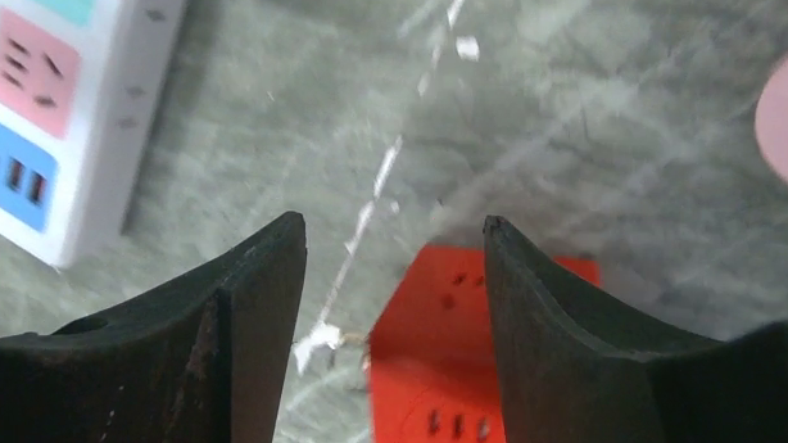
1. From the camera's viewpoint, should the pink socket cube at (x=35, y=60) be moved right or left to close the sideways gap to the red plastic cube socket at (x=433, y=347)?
right
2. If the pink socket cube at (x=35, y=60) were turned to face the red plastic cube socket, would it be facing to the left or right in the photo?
right
